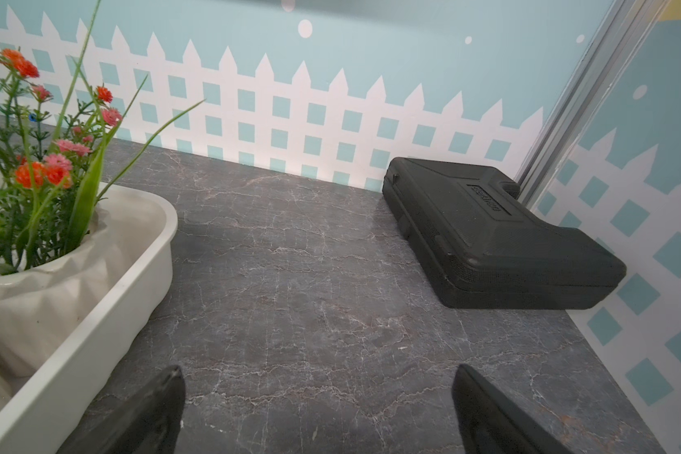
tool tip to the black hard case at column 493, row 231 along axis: 0.196 m.
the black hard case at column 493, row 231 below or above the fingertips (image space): Above.
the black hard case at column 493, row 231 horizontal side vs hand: Right.
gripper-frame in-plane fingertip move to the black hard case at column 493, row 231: Right 0.179 m, down 0.040 m.
